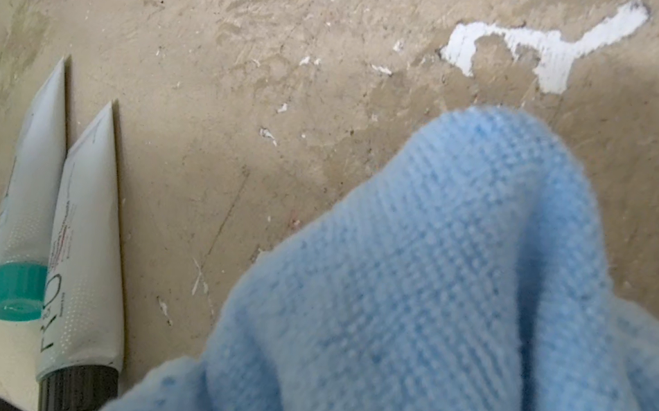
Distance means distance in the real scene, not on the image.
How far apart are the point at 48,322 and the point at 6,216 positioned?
8.8cm

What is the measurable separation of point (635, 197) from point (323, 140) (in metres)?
0.113

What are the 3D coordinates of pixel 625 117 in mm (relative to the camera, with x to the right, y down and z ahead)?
(79, -22, 113)

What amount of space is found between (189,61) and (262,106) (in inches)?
2.62

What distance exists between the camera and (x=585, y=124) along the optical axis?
0.120 m

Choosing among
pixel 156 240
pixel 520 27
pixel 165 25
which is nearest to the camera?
pixel 520 27

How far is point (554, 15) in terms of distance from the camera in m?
0.133

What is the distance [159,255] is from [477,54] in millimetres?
171

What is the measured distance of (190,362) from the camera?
0.291 feet

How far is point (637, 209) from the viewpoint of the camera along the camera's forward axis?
0.106 meters

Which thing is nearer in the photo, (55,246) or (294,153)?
(294,153)

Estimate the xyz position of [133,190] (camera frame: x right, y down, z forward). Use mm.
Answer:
(-98, -6, 268)

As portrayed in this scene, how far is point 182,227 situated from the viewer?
9.17 inches

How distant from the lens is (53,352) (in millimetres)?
220

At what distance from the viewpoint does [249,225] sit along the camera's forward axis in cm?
20.3

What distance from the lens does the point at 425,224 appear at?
0.070 metres

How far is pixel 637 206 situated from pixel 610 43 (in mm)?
44

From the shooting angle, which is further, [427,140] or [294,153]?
[294,153]

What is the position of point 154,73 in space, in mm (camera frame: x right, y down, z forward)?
(-90, -65, 280)

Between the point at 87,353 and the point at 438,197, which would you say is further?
the point at 87,353

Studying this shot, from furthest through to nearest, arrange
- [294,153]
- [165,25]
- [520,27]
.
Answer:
[165,25] > [294,153] > [520,27]

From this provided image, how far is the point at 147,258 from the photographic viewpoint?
0.810 feet

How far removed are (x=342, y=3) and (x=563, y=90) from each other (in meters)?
0.101
